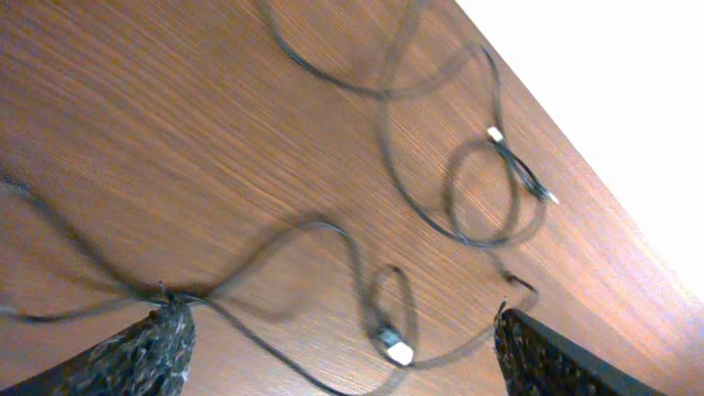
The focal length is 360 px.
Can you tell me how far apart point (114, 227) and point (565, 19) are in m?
0.35

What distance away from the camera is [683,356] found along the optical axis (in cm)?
55.3

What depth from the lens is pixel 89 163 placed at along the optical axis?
0.18 meters

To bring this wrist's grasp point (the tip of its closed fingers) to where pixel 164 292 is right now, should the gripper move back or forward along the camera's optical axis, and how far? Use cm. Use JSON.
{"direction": "forward", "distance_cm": 10.0}

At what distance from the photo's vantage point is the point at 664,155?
366mm

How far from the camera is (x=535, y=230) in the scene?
0.37 metres

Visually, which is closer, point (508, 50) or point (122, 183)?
point (122, 183)

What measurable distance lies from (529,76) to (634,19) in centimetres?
9.5

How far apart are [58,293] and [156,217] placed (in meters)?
0.06

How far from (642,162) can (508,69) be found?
0.19 meters

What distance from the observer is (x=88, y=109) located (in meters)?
0.18

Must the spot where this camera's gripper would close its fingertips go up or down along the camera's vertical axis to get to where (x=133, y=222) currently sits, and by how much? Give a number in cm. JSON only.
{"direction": "up", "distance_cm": 2.1}

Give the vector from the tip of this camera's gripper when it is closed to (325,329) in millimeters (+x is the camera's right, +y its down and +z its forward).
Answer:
(-18, 56, 149)

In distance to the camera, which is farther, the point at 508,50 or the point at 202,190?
the point at 508,50

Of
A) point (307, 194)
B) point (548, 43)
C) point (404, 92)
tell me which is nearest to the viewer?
point (307, 194)

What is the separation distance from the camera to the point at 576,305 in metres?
0.40

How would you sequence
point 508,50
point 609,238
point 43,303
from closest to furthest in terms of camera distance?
point 43,303
point 508,50
point 609,238

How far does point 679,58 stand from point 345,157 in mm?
272

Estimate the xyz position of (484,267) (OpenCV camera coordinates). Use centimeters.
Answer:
(12.1, 6.3, 32.7)

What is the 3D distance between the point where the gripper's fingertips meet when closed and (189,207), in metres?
0.14

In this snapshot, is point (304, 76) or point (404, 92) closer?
point (304, 76)

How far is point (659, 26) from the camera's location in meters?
0.26

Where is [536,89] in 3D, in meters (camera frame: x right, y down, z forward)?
(0.187, -0.111, 0.361)

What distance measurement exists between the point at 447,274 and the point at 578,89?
0.22 metres

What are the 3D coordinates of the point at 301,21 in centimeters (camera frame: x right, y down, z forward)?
(-3.4, -12.0, 24.0)

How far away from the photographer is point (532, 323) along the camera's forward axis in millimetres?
83

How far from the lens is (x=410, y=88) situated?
0.942 feet
